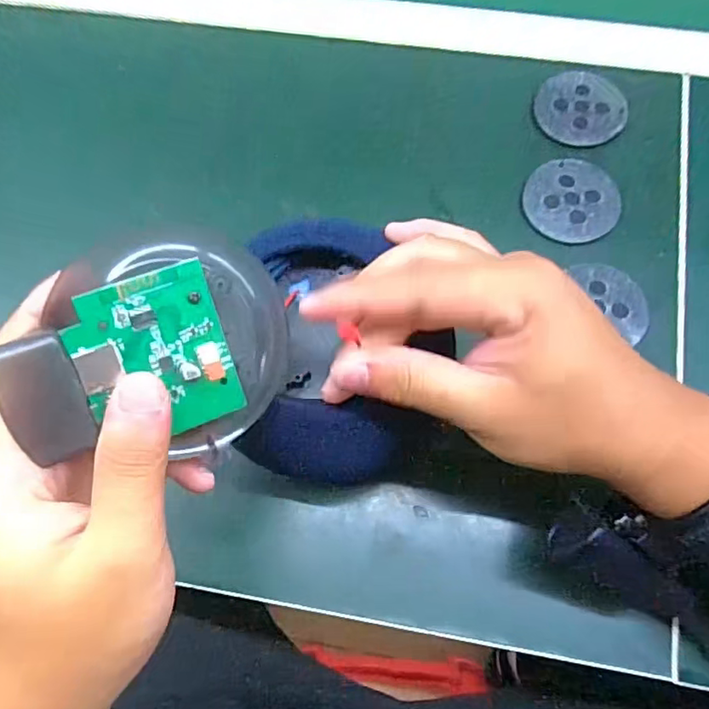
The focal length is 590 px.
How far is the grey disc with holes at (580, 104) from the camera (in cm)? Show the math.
Endpoints: (532, 108), (628, 108)
True size: about 6.7 cm
Size in pixels = 628 - 532 = 96 px
Distance = focal length * true size / size in pixels = 590 * 6.7 / 96 = 41.2 cm
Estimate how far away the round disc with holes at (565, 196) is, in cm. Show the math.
Endpoints: (520, 201), (622, 201)
True size: about 6.7 cm
Size in pixels = 622 - 520 = 102 px
Distance = focal length * true size / size in pixels = 590 * 6.7 / 102 = 38.8 cm
